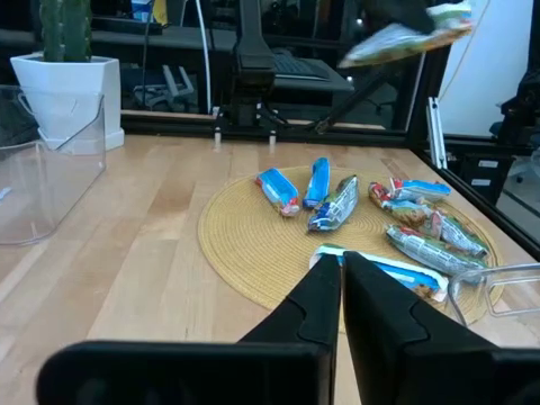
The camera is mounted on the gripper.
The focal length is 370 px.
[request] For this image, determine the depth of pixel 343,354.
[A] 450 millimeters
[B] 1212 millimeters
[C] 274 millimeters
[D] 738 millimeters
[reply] [C]
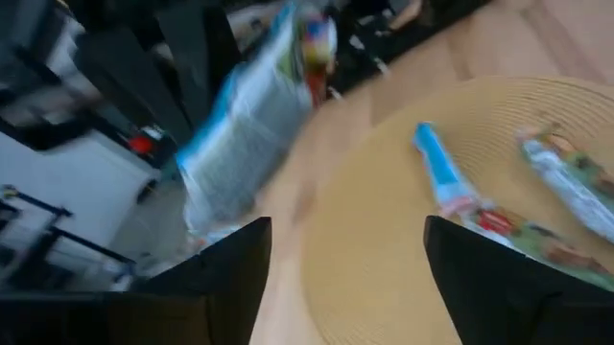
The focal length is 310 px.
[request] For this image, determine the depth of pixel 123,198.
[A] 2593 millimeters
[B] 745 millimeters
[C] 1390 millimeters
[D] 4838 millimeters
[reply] [D]
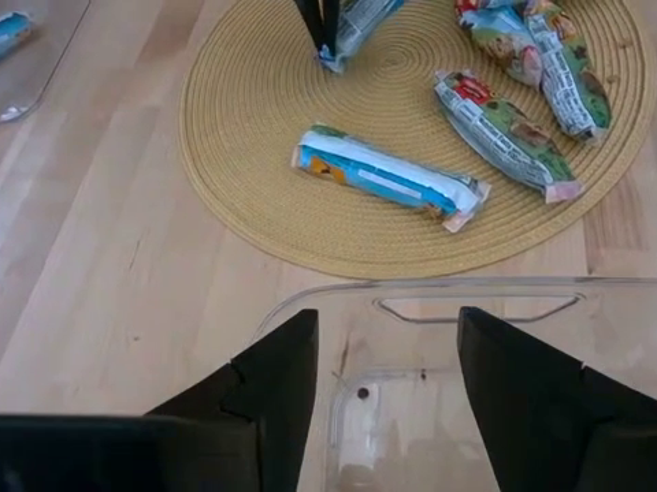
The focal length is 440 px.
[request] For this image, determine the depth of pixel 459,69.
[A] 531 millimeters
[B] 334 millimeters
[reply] [B]
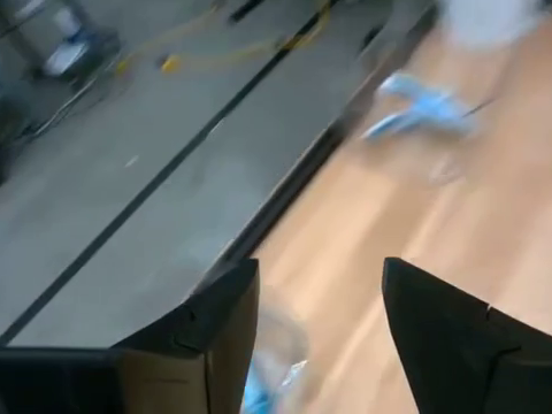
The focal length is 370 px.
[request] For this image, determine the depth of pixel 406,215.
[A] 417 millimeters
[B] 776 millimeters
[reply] [A]
